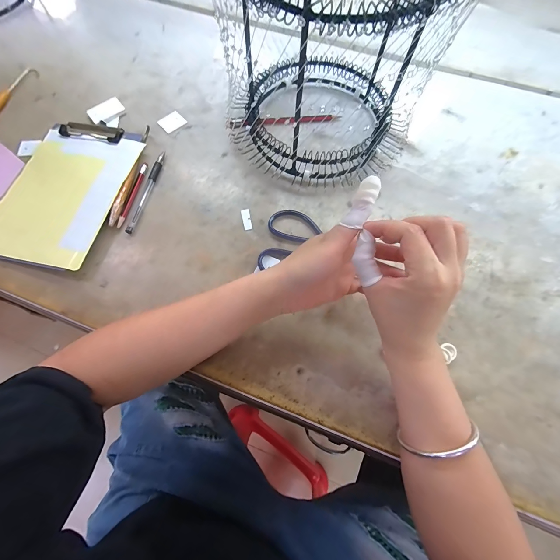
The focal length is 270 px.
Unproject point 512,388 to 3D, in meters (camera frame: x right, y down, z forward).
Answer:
(0.244, 0.114, 0.286)

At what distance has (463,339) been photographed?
0.31 metres

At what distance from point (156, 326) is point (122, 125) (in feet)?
1.18

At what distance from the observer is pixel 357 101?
1.432ft

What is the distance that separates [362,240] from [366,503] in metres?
0.51

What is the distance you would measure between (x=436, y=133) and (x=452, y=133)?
0.084 feet

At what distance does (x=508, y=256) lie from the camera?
343 mm

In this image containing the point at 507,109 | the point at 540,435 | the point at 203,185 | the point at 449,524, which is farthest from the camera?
the point at 507,109

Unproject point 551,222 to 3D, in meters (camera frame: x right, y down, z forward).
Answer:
(0.359, -0.076, 0.362)

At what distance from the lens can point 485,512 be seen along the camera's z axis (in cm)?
20.9

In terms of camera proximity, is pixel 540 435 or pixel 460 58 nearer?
pixel 540 435

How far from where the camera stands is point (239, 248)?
1.143 feet

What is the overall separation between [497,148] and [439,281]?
1.167 feet

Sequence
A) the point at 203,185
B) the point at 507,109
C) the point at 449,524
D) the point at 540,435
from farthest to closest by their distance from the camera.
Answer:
the point at 507,109 → the point at 203,185 → the point at 540,435 → the point at 449,524

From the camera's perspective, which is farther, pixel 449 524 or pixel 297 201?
pixel 297 201

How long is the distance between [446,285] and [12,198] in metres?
0.51

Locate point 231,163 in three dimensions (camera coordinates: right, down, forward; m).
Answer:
(-0.071, -0.169, 0.398)

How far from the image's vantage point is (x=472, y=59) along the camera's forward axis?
0.46 metres

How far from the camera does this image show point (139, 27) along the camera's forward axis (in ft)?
1.68

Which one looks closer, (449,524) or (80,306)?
(449,524)

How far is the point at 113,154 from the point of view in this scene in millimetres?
379

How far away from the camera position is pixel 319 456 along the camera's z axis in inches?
35.31

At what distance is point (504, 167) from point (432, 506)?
43.6 cm
